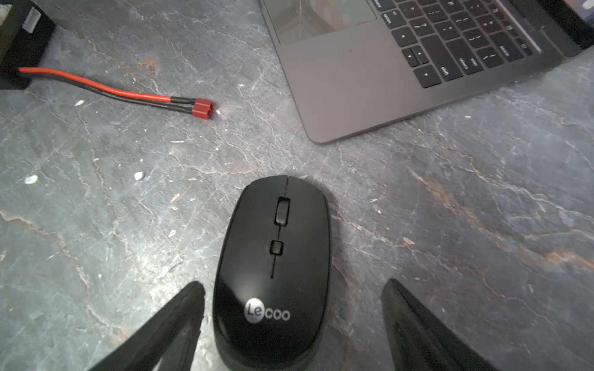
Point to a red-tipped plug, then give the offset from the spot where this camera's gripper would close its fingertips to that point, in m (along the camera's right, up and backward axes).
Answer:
(202,109), offset (-0.066, 0.099, -0.056)

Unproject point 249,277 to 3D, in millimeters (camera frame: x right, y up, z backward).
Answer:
(-21, -44, -101)

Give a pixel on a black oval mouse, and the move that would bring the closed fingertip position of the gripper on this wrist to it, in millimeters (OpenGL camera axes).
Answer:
[273, 257], offset (-10, 14, -10)

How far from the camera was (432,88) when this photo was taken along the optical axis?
157mm

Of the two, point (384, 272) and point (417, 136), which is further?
point (417, 136)

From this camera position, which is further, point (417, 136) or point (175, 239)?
point (417, 136)

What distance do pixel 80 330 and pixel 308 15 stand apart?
264mm

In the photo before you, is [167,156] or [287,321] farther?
[167,156]

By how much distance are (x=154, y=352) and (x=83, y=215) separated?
121 millimetres

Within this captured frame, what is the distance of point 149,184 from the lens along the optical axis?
0.462ft

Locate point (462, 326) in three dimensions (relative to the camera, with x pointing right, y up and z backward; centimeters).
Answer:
(9.7, -7.8, -11.8)

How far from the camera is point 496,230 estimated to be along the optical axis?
0.134m

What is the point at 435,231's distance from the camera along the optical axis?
13.3 centimetres

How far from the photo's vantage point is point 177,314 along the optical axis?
74mm

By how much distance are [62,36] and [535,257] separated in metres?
0.387

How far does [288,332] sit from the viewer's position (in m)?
0.093

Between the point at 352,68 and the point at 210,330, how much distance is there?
0.196m

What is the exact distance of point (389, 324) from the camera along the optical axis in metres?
0.090

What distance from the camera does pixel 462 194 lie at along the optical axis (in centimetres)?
14.0
